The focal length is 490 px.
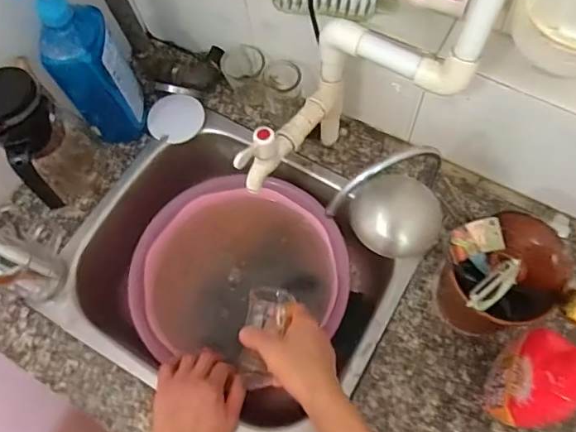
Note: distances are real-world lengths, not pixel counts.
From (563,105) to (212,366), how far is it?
50.5 centimetres

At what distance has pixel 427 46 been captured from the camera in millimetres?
554

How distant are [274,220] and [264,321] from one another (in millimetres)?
189

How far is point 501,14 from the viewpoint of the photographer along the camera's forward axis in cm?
45.0

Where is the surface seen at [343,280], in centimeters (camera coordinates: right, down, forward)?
(7.9, 9.0, 68.0)

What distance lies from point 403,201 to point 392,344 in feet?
0.831

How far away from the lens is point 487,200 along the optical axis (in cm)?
66.5

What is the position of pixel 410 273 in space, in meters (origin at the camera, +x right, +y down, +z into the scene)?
(0.160, 0.075, 0.626)

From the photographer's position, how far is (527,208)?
65.1 centimetres

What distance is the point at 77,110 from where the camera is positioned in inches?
26.56

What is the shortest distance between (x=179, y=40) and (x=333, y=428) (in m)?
0.657

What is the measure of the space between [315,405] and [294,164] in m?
0.371

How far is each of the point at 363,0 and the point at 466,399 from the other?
47.1 centimetres

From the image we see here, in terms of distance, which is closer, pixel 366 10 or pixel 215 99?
pixel 366 10

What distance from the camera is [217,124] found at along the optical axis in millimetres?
812

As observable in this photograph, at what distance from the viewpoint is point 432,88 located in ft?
1.602

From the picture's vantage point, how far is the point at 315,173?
27.94 inches

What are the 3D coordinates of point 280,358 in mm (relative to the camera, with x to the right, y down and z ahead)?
(-7, 144, 491)

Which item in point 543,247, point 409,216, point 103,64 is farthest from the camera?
point 103,64

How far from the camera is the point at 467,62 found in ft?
1.515

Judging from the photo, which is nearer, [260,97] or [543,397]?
[543,397]

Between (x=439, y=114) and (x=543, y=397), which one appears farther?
(x=439, y=114)

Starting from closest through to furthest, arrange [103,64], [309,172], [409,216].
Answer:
[409,216]
[103,64]
[309,172]
